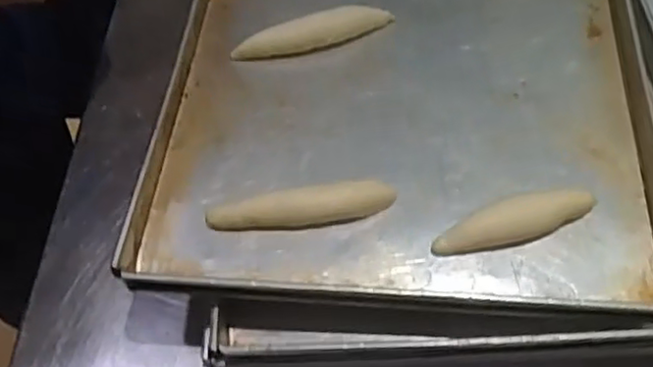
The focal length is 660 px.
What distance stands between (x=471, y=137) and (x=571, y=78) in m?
0.108

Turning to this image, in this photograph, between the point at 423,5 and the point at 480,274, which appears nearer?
the point at 480,274

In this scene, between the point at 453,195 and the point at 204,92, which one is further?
the point at 204,92

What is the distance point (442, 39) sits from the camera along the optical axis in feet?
1.860

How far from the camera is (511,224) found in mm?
460

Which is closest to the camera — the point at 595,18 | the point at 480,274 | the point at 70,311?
the point at 480,274

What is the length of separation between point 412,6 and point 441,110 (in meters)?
0.120

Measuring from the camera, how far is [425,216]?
48.3 cm

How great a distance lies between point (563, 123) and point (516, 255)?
130 mm

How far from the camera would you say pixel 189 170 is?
0.505m

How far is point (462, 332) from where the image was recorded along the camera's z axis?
0.452 metres

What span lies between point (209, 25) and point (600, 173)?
0.352 metres

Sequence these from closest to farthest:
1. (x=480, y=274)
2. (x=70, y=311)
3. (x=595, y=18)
(x=480, y=274) < (x=70, y=311) < (x=595, y=18)

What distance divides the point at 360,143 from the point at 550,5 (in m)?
0.223

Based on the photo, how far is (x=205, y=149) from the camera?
51.8 centimetres

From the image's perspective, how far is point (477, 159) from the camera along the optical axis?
50.4 cm

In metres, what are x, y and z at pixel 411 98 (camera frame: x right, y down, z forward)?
(0.070, -0.070, 0.539)

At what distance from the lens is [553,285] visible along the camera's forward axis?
0.450 meters

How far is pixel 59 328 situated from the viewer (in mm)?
509

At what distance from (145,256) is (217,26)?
0.228 m

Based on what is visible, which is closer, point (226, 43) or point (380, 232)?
point (380, 232)

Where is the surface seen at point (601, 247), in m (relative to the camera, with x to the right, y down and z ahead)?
(0.198, 0.046, 0.460)

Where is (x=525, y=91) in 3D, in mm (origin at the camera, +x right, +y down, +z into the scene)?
(166, -77, 542)
